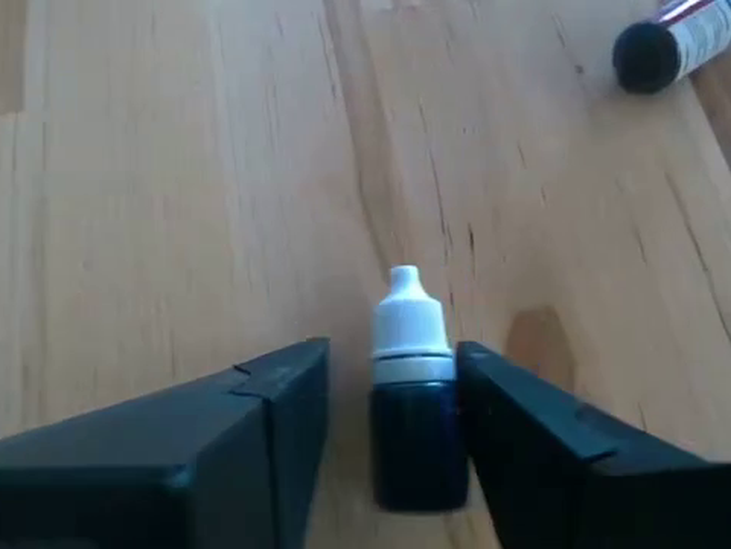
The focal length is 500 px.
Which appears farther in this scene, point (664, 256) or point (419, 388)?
point (664, 256)

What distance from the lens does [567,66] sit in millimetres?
134

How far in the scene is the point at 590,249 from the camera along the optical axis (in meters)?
0.119

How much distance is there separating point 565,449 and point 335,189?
0.076 metres

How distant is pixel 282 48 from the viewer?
0.415ft

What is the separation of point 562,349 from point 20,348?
117 mm

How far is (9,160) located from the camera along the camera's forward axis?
111 mm

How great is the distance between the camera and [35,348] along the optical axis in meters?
0.101

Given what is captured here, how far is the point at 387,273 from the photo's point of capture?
11.3 cm

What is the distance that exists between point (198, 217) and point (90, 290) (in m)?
0.028

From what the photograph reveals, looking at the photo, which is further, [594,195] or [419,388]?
[594,195]

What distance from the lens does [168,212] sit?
0.366 ft

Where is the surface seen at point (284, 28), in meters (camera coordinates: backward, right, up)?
(-0.128, -0.021, 0.065)

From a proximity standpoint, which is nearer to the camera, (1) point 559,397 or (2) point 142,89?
(1) point 559,397

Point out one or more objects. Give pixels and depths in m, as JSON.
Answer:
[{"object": "table", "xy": [86, 200], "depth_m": 0.111}, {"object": "white cap", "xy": [408, 324], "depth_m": 0.091}, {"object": "black-capped tube", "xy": [692, 35], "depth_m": 0.122}]

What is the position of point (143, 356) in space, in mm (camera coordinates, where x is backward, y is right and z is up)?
(-103, -47, -17)

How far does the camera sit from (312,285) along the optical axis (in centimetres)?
11.0

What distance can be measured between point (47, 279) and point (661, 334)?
139mm
